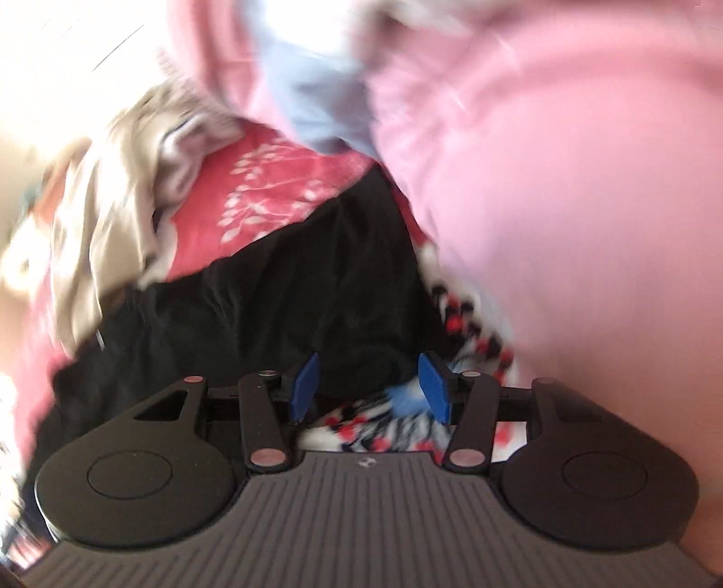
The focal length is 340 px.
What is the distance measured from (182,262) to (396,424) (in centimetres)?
28.5

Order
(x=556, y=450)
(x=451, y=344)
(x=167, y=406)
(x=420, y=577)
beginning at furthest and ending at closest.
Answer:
1. (x=451, y=344)
2. (x=167, y=406)
3. (x=556, y=450)
4. (x=420, y=577)

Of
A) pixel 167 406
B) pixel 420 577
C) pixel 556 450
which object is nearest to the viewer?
pixel 420 577

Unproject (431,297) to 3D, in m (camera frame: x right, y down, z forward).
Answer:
(0.037, -0.001, 0.197)

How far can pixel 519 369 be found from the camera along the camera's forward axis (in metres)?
0.169

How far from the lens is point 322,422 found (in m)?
0.194

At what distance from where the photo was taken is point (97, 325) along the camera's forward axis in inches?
13.37

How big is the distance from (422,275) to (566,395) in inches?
5.22

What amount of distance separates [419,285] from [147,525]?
0.181 metres

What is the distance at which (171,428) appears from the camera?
0.061 meters

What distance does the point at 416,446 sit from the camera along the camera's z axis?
0.172 metres

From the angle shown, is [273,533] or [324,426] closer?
[273,533]

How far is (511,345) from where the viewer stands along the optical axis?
0.564 feet

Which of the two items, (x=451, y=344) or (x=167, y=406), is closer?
(x=167, y=406)

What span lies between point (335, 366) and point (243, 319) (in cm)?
7.6

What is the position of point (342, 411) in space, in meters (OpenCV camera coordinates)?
(-0.016, 0.067, 0.192)

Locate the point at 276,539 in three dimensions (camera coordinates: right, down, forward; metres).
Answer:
(-0.013, 0.035, 0.038)

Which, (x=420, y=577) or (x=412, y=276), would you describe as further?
(x=412, y=276)

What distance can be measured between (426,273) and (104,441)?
18.3cm

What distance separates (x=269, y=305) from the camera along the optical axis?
222 mm

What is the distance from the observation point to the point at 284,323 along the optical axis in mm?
217

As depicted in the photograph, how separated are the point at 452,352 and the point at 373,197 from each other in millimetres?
120

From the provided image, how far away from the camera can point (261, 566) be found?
0.033 metres
